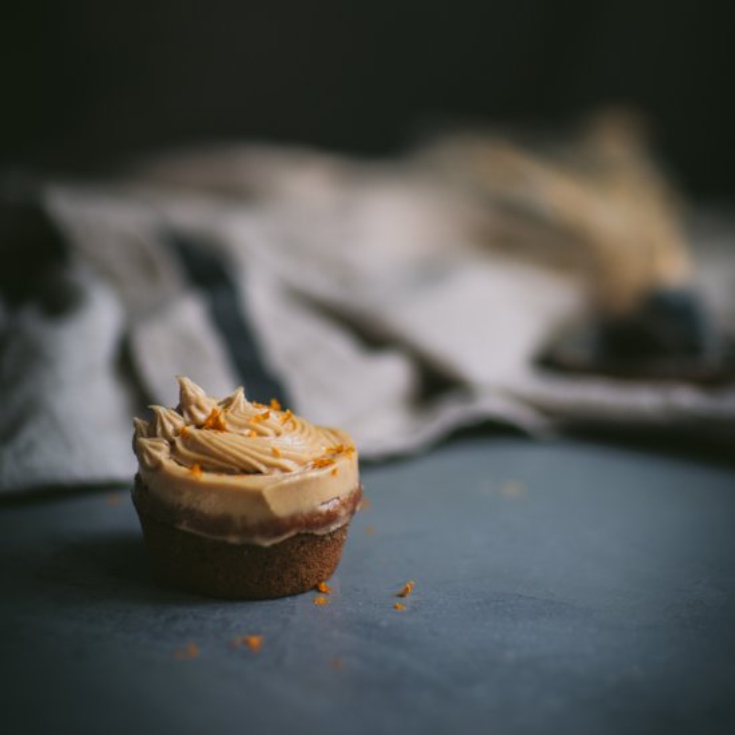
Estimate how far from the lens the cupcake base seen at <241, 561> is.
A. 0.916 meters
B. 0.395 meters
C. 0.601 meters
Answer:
B. 0.395 meters
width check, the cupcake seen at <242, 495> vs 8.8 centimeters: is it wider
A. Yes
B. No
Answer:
B. No
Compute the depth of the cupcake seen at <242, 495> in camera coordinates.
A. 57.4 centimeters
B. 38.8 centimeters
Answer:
B. 38.8 centimeters
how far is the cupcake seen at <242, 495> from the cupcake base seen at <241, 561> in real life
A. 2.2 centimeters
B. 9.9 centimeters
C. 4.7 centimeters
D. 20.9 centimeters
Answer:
A. 2.2 centimeters
